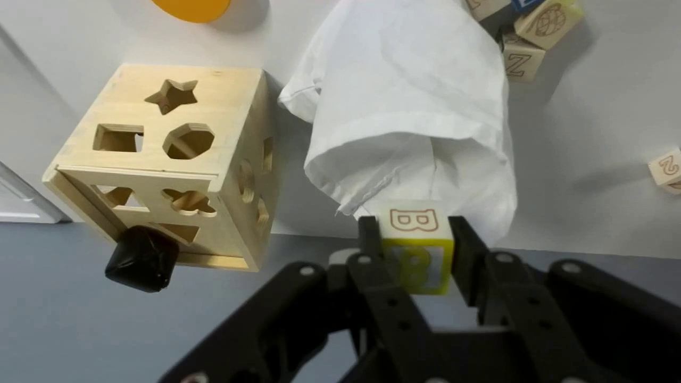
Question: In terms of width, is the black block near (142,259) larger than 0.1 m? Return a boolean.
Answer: False

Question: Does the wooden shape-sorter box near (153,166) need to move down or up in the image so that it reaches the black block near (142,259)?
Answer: Down

